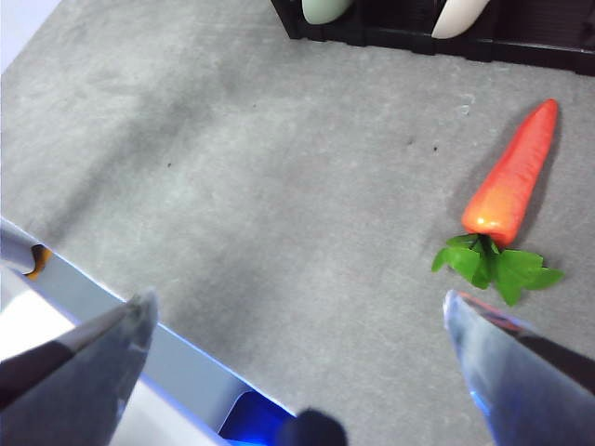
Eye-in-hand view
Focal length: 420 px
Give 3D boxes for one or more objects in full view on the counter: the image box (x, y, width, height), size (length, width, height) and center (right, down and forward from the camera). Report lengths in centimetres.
- orange toy carrot: [432, 98, 131, 207], [16.8, 7.2, 4.9], [17.4, -2.3, 30.4] cm

